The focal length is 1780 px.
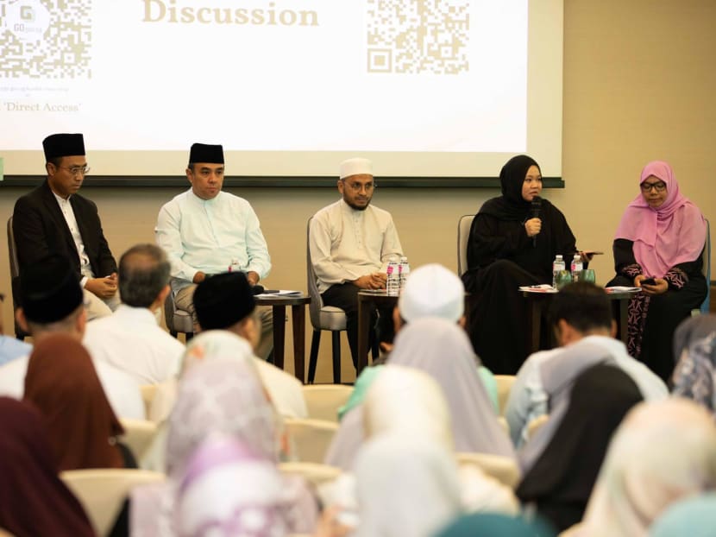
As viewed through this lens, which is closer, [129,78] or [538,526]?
[538,526]

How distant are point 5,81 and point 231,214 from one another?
5.35 feet

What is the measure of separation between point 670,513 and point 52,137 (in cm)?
744

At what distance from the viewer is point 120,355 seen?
18.3ft

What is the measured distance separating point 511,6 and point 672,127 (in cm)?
153

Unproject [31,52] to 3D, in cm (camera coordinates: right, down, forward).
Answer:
(-194, -128, 1059)

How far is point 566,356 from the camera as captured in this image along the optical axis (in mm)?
4582

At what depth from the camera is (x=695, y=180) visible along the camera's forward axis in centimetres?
1212

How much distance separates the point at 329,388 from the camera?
16.5ft

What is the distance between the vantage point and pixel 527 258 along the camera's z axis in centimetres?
1024

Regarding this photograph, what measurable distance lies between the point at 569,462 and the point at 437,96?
7.87 m

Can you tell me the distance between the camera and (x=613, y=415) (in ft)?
12.1

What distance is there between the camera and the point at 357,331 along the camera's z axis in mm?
9944

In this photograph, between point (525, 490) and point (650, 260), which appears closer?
point (525, 490)

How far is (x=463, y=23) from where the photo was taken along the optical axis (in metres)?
11.2

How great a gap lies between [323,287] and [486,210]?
1.05 metres

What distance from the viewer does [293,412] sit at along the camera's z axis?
16.0ft

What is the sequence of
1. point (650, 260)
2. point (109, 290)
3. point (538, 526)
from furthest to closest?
point (650, 260) → point (109, 290) → point (538, 526)

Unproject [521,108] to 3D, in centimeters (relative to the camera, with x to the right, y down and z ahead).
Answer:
(105, -103, 1143)

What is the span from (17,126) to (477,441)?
273 inches

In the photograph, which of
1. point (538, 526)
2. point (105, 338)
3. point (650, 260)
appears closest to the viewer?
point (538, 526)

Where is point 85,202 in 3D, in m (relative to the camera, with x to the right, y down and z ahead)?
(-1.47, -0.36, 9.63)

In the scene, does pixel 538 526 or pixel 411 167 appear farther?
pixel 411 167
